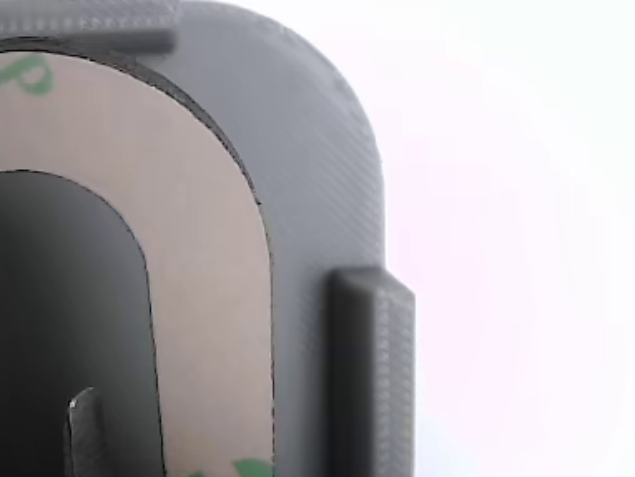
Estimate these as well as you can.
Estimate how far from the lens the light grey holder at (319, 147) is. In mm, please.
=> 181
What's the extra depth of the point at (457, 110) beyond the point at (50, 386), in mm?
=> 60
Range to the point at (619, 459), in mm?
=> 255
Estimate the distance from the camera to the point at (590, 60). In mm, please.
=> 245
